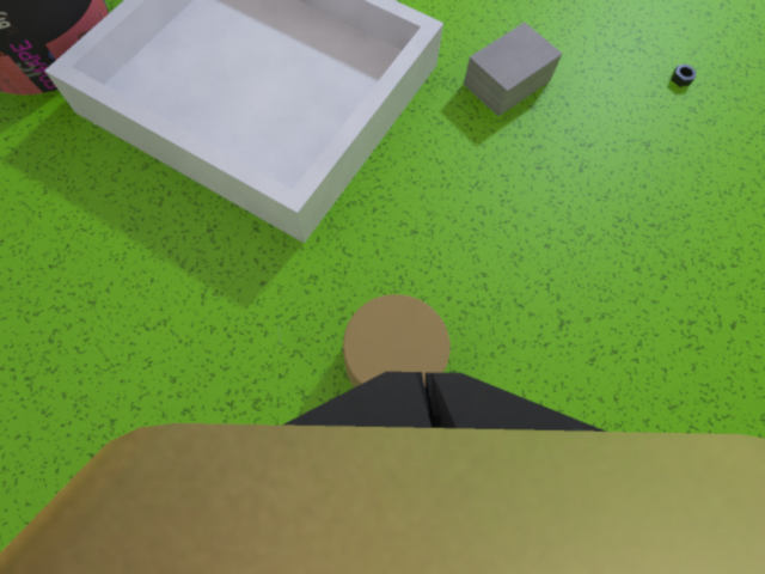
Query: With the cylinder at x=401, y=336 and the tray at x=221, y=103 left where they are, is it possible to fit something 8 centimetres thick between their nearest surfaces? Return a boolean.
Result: false
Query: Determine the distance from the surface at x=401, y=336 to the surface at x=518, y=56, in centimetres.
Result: 15
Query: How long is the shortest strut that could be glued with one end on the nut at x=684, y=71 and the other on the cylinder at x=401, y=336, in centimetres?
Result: 19
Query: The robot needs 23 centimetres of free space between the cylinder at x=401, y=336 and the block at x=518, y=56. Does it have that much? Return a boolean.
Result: false
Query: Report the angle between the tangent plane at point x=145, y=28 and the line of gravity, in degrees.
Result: 0
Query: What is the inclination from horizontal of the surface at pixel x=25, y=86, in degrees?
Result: 83
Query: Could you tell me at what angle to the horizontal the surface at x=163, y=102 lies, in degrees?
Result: 0
